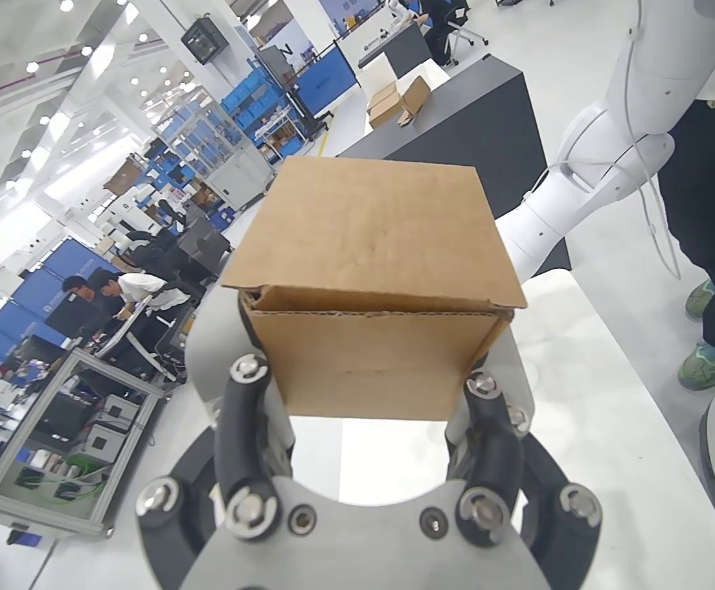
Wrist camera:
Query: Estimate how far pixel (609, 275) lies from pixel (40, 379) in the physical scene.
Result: 3.95 m.
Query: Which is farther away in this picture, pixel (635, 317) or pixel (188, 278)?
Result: Pixel (188, 278).
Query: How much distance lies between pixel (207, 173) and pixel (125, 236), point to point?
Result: 2.82 m.
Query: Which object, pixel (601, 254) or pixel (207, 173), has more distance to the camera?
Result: Pixel (207, 173).
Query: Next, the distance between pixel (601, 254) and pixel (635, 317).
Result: 0.36 m.
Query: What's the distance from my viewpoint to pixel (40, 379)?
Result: 2.42 m.
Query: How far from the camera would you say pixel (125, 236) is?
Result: 3.84 m.
